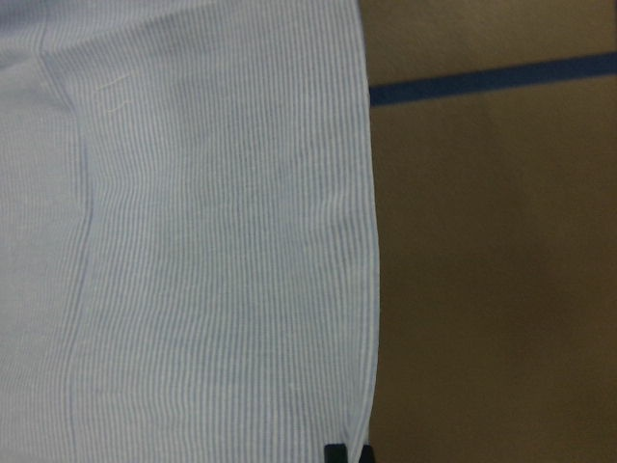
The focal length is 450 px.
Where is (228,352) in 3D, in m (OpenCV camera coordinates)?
(-0.038, 0.058, 0.210)

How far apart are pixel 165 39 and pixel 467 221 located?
169 mm

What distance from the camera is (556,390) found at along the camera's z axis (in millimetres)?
204

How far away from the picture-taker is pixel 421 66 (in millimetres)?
207

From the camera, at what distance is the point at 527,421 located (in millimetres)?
206

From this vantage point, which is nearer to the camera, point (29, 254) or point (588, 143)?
point (588, 143)

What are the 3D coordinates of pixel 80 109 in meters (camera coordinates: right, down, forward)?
(-0.120, -0.063, 0.233)

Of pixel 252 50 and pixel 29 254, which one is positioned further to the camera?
pixel 29 254

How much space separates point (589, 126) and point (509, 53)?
48 millimetres

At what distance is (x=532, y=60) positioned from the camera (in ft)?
0.65

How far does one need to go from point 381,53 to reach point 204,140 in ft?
0.31

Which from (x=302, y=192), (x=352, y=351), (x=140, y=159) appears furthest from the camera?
(x=140, y=159)

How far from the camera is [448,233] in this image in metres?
0.21

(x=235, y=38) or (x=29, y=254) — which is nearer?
(x=235, y=38)

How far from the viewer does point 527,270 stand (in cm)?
20.3

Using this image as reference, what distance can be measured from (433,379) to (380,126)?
123 mm

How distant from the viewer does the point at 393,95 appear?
8.26 inches

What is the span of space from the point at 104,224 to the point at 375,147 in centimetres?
14.4

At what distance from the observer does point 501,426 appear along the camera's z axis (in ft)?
0.68

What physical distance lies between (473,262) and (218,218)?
0.406ft

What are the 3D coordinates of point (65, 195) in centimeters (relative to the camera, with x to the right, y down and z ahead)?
(-13.0, -1.8, 23.7)

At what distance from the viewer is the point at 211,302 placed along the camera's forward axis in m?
0.22

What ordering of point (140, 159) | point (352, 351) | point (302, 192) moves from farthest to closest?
point (140, 159) → point (302, 192) → point (352, 351)
